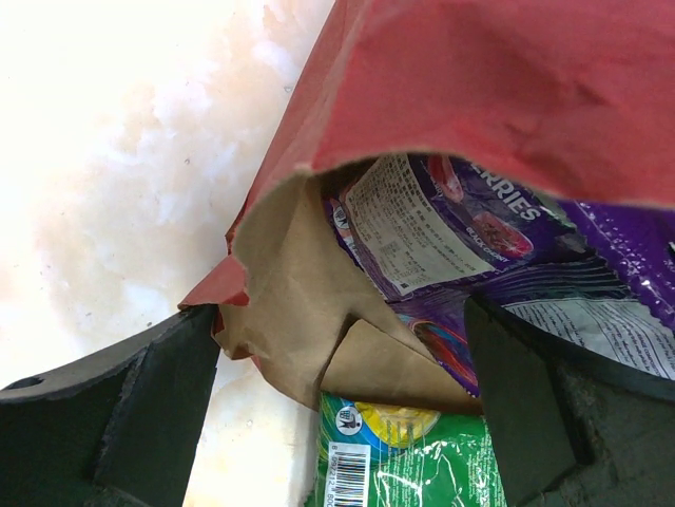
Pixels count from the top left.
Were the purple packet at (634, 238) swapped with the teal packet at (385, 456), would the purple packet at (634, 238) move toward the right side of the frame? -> No.
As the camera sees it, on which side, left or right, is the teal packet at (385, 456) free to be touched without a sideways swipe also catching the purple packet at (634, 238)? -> Left.
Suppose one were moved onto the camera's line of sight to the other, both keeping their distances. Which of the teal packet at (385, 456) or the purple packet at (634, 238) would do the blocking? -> The purple packet.
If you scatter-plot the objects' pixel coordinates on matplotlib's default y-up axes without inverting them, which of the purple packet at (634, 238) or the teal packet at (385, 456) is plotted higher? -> The teal packet.
